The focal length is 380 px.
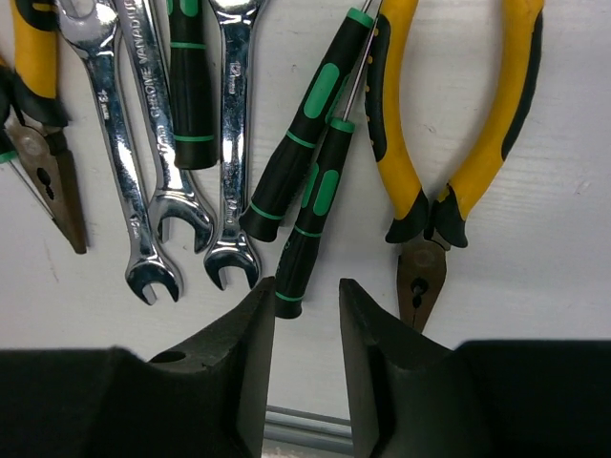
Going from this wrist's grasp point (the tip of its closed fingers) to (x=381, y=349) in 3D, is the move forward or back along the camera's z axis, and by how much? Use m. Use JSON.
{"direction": "back", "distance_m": 0.069}

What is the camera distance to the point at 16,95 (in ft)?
0.540

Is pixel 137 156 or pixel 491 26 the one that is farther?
pixel 137 156

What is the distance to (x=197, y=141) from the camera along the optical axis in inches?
6.25

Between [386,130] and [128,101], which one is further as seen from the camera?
[128,101]

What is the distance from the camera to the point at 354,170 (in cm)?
16.2

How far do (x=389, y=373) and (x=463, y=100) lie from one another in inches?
4.62

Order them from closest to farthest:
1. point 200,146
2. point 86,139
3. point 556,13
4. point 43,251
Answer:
point 556,13 < point 200,146 < point 86,139 < point 43,251

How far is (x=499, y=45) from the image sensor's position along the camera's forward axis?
0.132 m

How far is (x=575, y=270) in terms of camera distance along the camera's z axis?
6.39 inches

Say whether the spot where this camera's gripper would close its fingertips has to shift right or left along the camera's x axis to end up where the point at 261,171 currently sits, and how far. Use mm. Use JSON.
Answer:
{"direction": "left", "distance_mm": 20}

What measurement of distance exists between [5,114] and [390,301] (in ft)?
0.658

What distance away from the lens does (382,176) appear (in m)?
0.150

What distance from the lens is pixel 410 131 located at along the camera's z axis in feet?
0.495

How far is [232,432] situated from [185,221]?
0.426 ft

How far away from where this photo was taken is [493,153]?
0.448 ft

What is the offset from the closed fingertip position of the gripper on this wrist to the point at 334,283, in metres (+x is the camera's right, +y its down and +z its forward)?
(0.014, 0.003, 0.040)

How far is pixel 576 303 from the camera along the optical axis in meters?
0.169

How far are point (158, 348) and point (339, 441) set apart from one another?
5.11 inches

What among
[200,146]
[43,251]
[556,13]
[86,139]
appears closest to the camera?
[556,13]

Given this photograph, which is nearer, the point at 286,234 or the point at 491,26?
the point at 491,26

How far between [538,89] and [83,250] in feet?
0.747

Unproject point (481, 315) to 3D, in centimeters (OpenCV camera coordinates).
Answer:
(8.3, 4.1, 18.1)

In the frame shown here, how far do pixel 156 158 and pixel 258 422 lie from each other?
12.5 centimetres

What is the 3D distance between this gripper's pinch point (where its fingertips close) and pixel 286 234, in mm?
41

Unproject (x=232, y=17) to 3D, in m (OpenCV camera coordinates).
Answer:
(-0.030, -0.082, 0.143)

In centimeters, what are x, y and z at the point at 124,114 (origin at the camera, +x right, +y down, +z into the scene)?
(-8.5, -5.3, 17.0)
